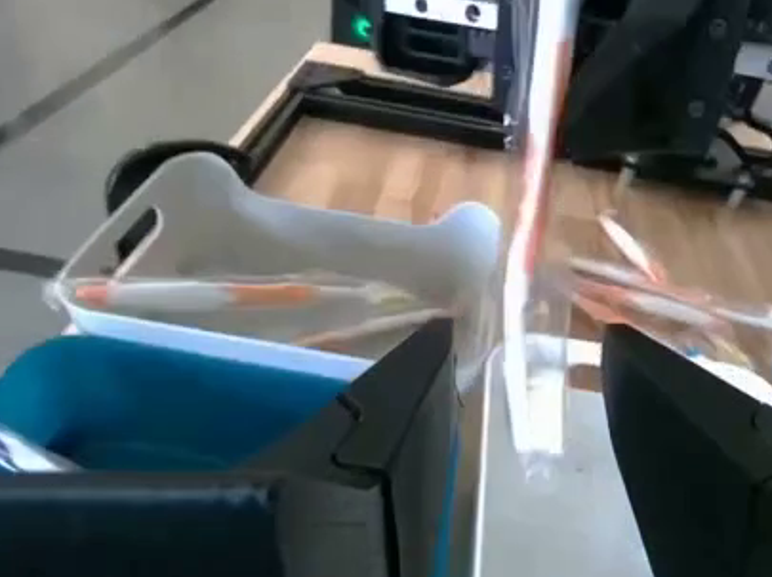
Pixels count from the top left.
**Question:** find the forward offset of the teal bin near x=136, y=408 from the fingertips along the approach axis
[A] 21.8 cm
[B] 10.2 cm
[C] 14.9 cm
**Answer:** [C] 14.9 cm

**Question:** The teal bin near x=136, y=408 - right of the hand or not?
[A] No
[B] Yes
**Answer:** [A] No

